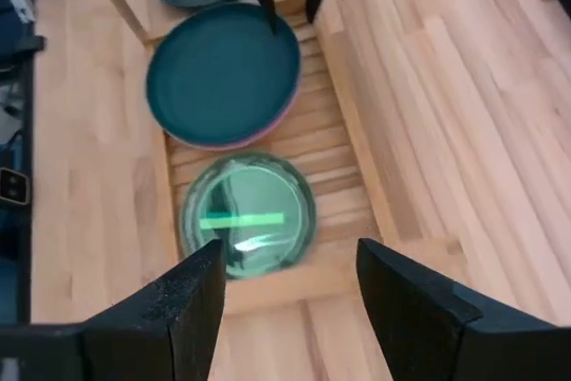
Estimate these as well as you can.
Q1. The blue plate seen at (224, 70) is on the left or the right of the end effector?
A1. Left

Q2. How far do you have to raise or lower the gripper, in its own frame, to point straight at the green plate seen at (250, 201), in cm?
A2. Down by 9.6 centimeters

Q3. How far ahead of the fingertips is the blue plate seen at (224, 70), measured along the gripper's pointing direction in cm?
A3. Around 36.8 centimeters

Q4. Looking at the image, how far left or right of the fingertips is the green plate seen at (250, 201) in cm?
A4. Left by 2.6 centimeters

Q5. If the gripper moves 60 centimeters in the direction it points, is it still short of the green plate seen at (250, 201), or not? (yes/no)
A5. No

